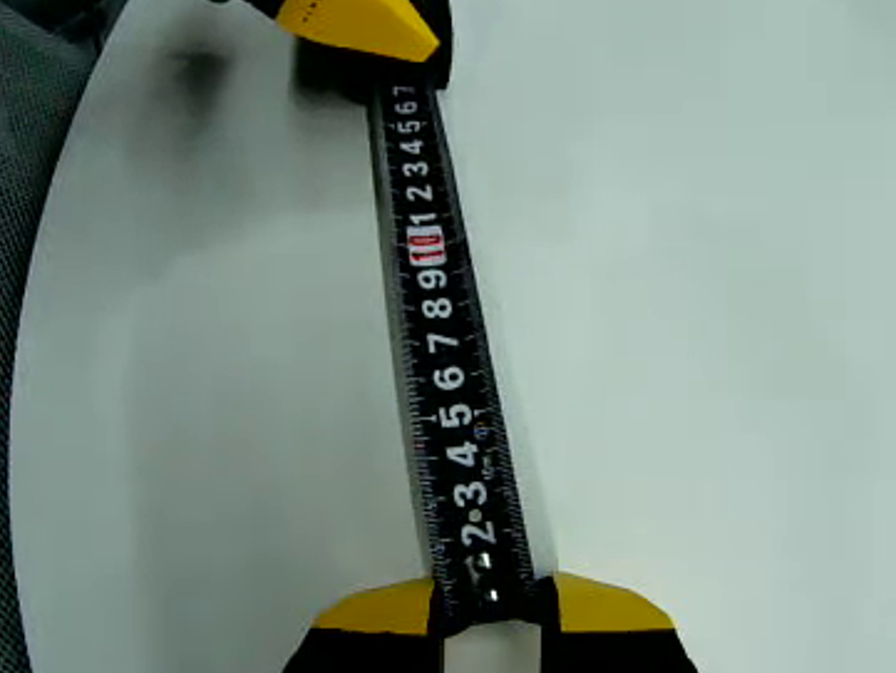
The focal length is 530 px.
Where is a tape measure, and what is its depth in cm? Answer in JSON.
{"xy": [457, 448], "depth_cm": 11.7}
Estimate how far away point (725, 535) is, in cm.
12.5
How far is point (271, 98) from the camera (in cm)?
19.4
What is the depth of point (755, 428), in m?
0.14
